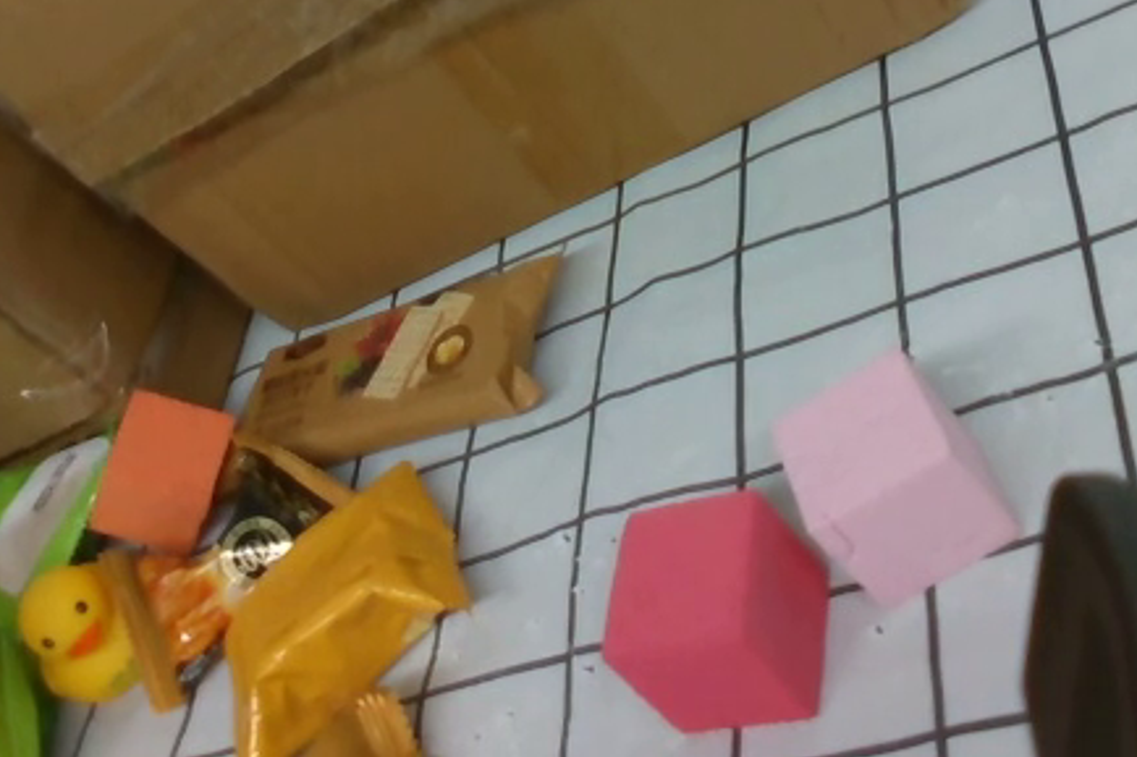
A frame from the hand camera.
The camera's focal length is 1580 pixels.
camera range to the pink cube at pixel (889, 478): 34cm
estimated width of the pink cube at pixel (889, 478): 4cm
